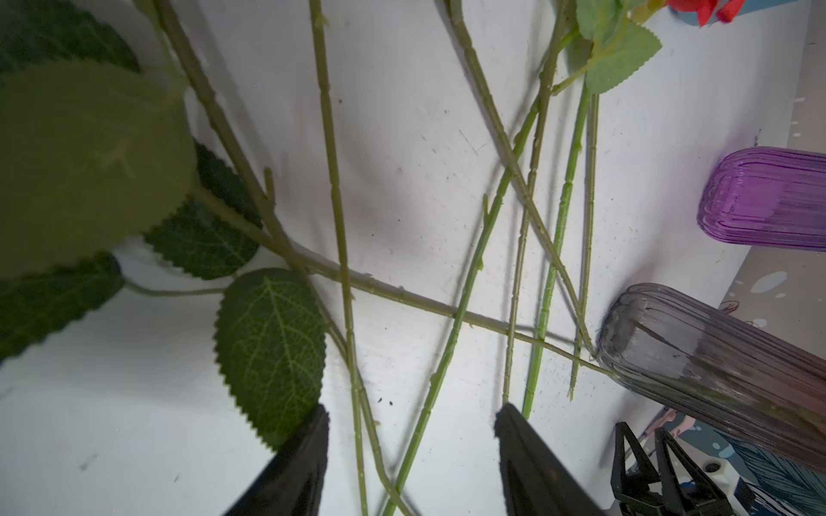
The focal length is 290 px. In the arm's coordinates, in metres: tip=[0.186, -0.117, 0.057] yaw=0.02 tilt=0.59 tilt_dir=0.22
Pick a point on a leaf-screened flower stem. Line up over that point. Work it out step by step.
Leaf-screened flower stem: at (534, 368)
Going straight down, the gripper lands at: (349, 338)
Gap right in the image ≈ 0.148 m
Gap up in the image ≈ -0.082 m
Image right, in the arm's axes = (cos(yaw), sin(yaw)) = (cos(0.02), sin(0.02)) = (1.000, 0.020)
Image up, in the arm's axes = (-sin(yaw), cos(yaw)) = (-0.020, 1.000)
Move = gap right * image right + gap up * image up = 0.148 * (1.000, 0.020) + (-0.082) * (-0.020, 1.000) = (0.150, -0.079) m
Goal = tip + move = (0.186, -0.117) + (0.150, -0.079) = (0.336, -0.196) m
Distance to move = sqrt(0.150^2 + (-0.079)^2) = 0.170 m
Already lined up (within 0.02 m)? 0.170 >= 0.02, so no
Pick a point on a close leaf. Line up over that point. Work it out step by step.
Close leaf: at (271, 394)
Going straight down, the gripper lands at: (349, 338)
Gap right in the image ≈ -0.037 m
Gap up in the image ≈ 0.019 m (measured parallel to the ground, though from here the point appears below the landing spot)
Image right, in the arm's axes = (cos(yaw), sin(yaw)) = (cos(0.02), sin(0.02)) = (1.000, 0.020)
Image up, in the arm's axes = (-sin(yaw), cos(yaw)) = (-0.020, 1.000)
Move = gap right * image right + gap up * image up = -0.037 * (1.000, 0.020) + 0.019 * (-0.020, 1.000) = (-0.037, 0.018) m
Goal = tip + move = (0.186, -0.117) + (-0.037, 0.018) = (0.149, -0.099) m
Distance to move = sqrt((-0.037)^2 + 0.018^2) = 0.041 m
Already lined up (within 0.02 m)? 0.041 >= 0.02, so no
